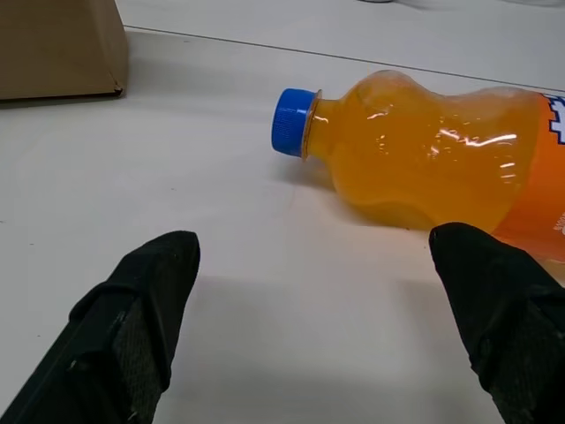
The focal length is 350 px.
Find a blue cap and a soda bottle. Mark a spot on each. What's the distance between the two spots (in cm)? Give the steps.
Blue cap: pixel (295, 102), depth ≈ 14.5 cm
Soda bottle: pixel (418, 158), depth ≈ 12.8 cm
Gap across the image ≈ 5.2 cm
Depth gap = 14.5 − 12.8 = 1.7 cm
Total distance = √(gap across the image² + depth gap²) = √(5.2² + 1.7²) = 5.5 cm
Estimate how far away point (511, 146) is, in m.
0.121
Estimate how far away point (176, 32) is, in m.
0.275
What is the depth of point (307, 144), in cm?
14.8
